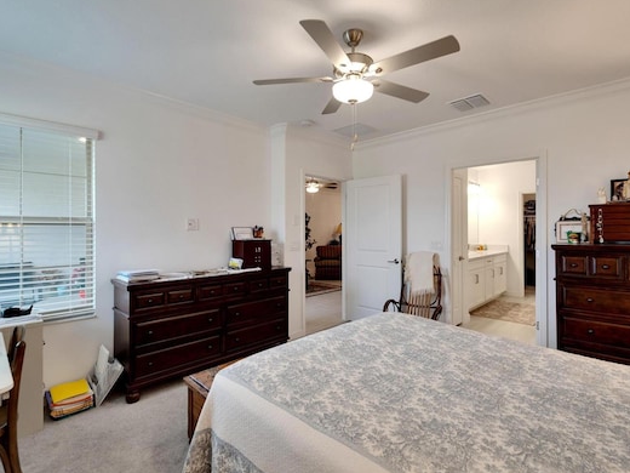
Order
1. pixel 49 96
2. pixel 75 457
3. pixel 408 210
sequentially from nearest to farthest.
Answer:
pixel 75 457
pixel 49 96
pixel 408 210

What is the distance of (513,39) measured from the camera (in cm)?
218

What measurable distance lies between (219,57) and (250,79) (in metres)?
0.37

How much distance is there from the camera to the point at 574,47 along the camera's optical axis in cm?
227

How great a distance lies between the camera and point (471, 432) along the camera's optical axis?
1101mm

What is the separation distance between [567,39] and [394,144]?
2413 mm

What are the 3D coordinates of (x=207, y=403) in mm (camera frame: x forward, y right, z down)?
(1575, -492, 766)

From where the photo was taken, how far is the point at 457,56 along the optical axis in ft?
7.88

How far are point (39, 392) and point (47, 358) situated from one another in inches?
16.8

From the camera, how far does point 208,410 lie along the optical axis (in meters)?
1.56

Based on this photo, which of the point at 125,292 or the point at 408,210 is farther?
the point at 408,210

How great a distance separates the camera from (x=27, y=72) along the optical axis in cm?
258

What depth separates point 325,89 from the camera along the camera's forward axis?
297 centimetres

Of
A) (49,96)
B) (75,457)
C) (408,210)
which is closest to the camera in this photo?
(75,457)

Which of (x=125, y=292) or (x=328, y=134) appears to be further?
(x=328, y=134)

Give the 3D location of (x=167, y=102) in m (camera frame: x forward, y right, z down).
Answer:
(3.25, -1.42, -1.30)

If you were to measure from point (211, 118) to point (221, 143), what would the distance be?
0.28 metres

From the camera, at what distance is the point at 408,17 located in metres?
1.96

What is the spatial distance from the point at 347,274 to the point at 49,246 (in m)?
3.39

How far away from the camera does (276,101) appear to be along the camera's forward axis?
3250 mm

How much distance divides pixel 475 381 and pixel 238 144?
3330 millimetres

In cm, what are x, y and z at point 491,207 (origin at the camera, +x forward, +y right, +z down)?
(639, 343, -56)

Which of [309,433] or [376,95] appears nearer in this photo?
[309,433]
